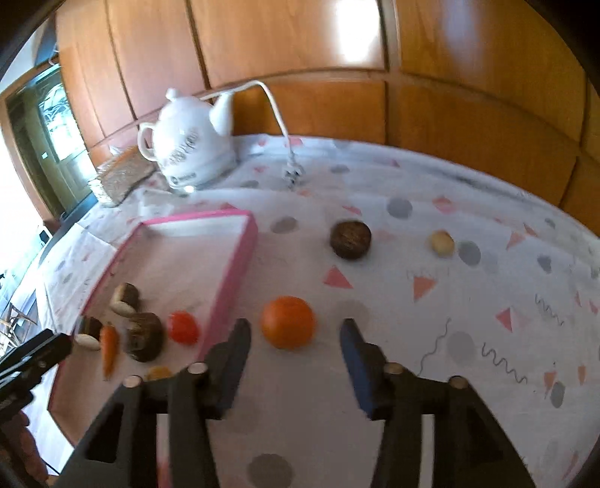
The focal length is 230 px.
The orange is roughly 37mm across.
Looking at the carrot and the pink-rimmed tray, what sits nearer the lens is the carrot.
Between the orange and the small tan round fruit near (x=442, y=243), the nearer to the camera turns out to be the orange.
